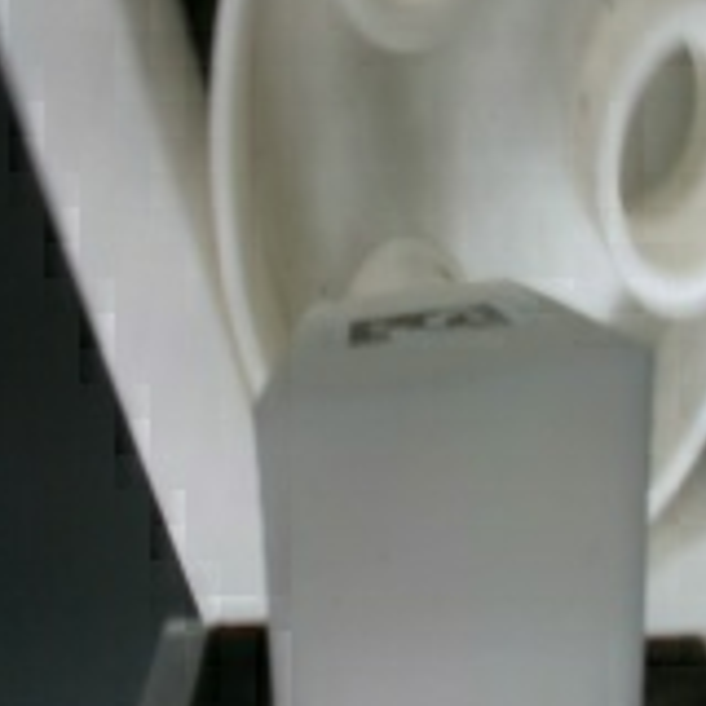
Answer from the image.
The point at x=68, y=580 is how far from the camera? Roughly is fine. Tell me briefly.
17 centimeters from the camera.
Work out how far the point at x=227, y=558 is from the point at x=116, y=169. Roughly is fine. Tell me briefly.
5 centimeters
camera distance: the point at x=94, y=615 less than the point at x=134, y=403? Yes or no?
No
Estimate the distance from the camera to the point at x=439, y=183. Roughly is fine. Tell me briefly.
Roughly 14 centimeters.
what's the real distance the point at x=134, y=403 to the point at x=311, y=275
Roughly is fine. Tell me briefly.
About 4 centimeters, straight-line.
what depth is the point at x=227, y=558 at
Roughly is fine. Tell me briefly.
Close to 14 centimeters.
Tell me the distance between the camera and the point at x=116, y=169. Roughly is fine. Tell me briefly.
12 centimeters.
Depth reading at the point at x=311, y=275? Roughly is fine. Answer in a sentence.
It's 14 centimeters away.
